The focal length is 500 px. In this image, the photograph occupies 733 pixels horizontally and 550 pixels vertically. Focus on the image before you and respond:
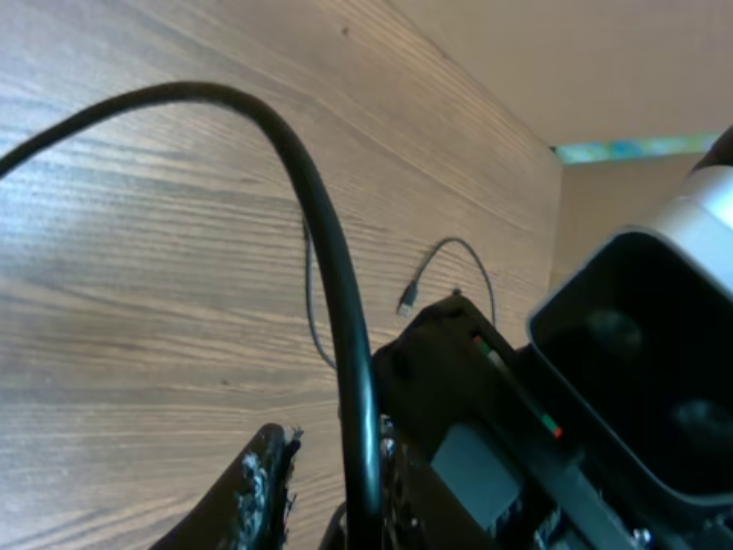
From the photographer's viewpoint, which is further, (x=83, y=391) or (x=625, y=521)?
(x=83, y=391)

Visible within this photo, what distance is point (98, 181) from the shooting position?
0.35m

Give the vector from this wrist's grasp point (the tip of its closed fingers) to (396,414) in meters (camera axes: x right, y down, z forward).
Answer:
(0.014, 0.002, 0.032)

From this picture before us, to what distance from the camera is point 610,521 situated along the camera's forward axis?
109mm

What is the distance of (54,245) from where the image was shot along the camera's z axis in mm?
332

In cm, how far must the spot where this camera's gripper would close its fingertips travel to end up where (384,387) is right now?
3.6

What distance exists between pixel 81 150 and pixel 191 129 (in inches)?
3.60

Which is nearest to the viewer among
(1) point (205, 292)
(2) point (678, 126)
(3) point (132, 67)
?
(3) point (132, 67)

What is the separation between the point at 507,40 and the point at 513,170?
25.3 cm

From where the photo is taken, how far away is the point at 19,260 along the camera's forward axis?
0.32 m

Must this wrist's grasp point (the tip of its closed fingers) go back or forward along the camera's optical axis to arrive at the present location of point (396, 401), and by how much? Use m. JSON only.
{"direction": "forward", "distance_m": 0.032}

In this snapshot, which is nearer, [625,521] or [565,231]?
[625,521]

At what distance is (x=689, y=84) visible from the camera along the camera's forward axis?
2.211 ft

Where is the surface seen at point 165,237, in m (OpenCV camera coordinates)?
(-0.162, -0.030, 0.392)

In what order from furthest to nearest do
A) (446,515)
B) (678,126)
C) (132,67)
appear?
(678,126) > (132,67) > (446,515)

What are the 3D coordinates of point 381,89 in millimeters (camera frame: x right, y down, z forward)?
(16, -217, 581)

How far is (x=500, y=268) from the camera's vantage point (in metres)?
0.82

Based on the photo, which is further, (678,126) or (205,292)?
(678,126)

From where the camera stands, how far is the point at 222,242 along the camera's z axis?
1.415ft

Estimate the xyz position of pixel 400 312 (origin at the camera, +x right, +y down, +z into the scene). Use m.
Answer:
(0.042, 0.047, 0.628)

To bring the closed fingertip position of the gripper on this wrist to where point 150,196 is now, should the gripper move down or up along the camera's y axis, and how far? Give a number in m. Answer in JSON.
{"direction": "up", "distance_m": 0.096}

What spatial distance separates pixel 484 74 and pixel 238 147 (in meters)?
0.43

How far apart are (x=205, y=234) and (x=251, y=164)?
8.1cm

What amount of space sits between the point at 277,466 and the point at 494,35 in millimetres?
654

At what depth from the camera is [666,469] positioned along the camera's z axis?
0.10 m

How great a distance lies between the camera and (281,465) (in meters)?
0.09

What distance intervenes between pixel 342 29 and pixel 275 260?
0.858ft
